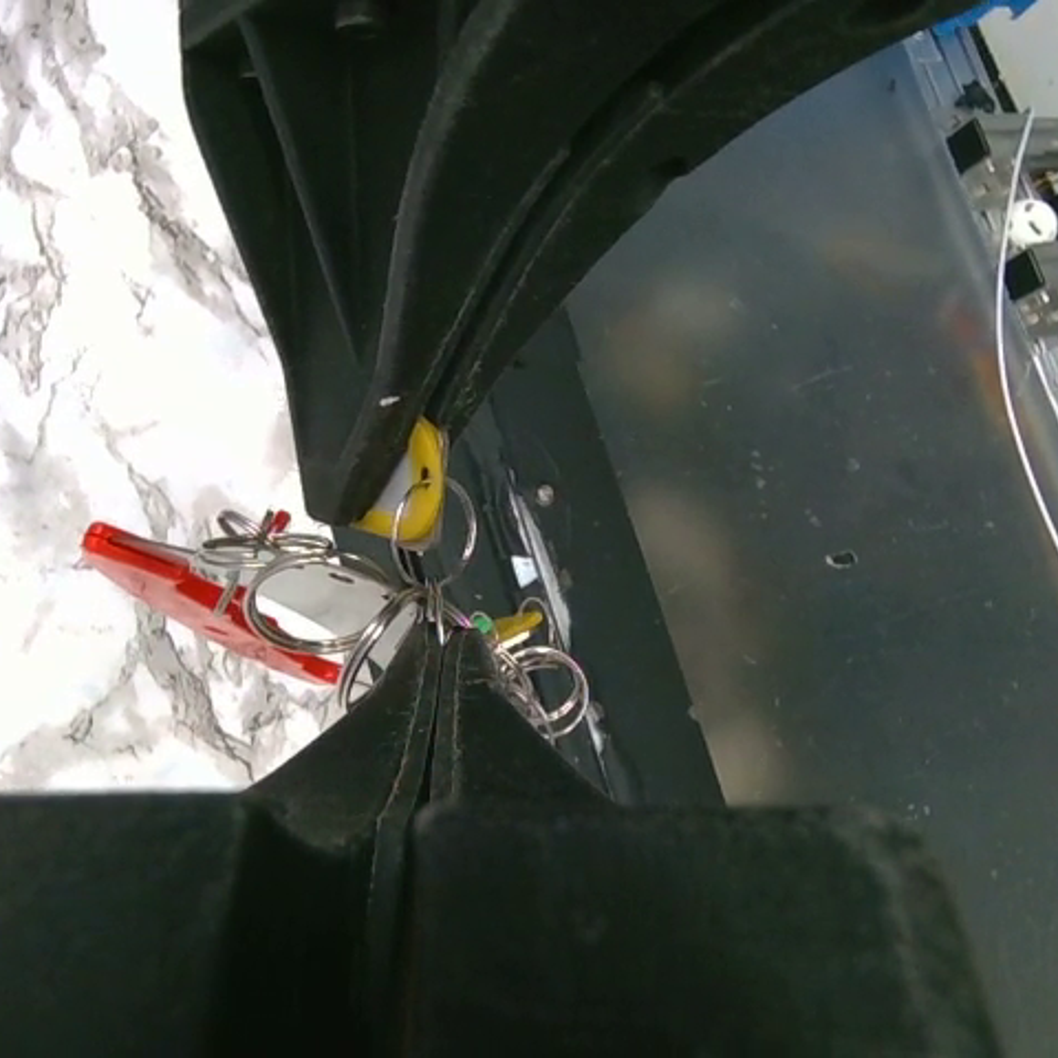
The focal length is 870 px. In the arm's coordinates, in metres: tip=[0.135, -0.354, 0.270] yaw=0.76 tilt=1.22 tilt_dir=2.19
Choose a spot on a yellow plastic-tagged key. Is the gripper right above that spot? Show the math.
Yellow plastic-tagged key: at (417, 479)
Spot straight below the gripper: (274, 754)
Gap right in the image ≈ -0.011 m, after correcting for the viewing angle (in raw pixels, the point is right of the landing spot)
Gap up in the image ≈ 0.024 m
Image right, in the arm's axes = (cos(yaw), sin(yaw)) = (cos(0.76), sin(0.76)) = (0.725, 0.689)
Image up, in the arm's axes = (-sin(yaw), cos(yaw)) = (-0.689, 0.725)
Move = gap right × image right + gap up × image up = -0.011 × (0.725, 0.689) + 0.024 × (-0.689, 0.725) = (-0.025, 0.010) m
Goal = tip + move = (0.135, -0.354) + (-0.025, 0.010) = (0.110, -0.344) m
Distance to move = √((-0.025)² + 0.010²) = 0.027 m
Lined up (within 0.02 m)? 0.027 ≥ 0.02, so no
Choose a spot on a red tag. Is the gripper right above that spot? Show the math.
Red tag: at (153, 571)
Spot straight below the gripper: (274, 754)
Gap right in the image ≈ -0.050 m
Gap up in the image ≈ 0.017 m
Image right, in the arm's axes = (cos(yaw), sin(yaw)) = (cos(0.76), sin(0.76)) = (0.725, 0.689)
Image up, in the arm's axes = (-sin(yaw), cos(yaw)) = (-0.689, 0.725)
Move = gap right × image right + gap up × image up = -0.050 × (0.725, 0.689) + 0.017 × (-0.689, 0.725) = (-0.048, -0.022) m
Goal = tip + move = (0.135, -0.354) + (-0.048, -0.022) = (0.087, -0.376) m
Distance to move = √((-0.048)² + (-0.022)²) = 0.053 m
Lined up (within 0.02 m)? 0.053 ≥ 0.02, so no
